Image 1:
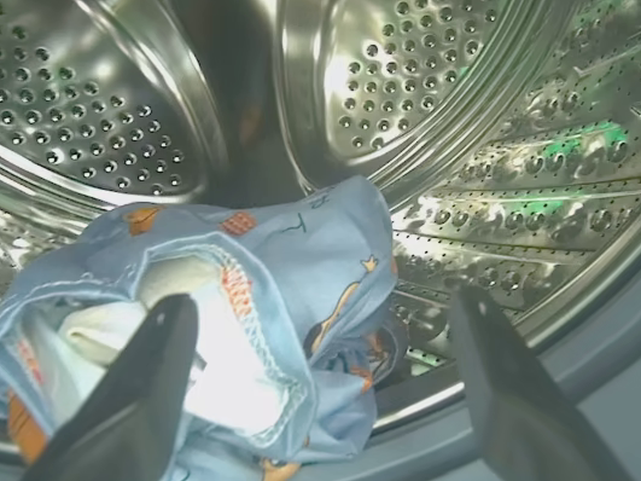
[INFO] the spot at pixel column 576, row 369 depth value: 18.2 centimetres
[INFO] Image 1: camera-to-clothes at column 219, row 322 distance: 16.5 centimetres
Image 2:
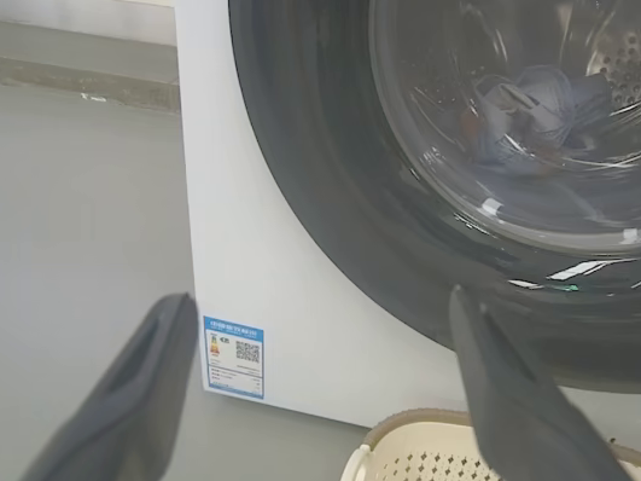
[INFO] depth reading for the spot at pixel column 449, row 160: 49.1 centimetres
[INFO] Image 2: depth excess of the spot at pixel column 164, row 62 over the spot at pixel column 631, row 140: 97.2 centimetres
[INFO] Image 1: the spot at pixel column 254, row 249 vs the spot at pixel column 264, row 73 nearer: the spot at pixel column 254, row 249
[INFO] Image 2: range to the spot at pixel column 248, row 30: 41.5 centimetres
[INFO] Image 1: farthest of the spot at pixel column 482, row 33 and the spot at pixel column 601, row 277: the spot at pixel column 482, row 33
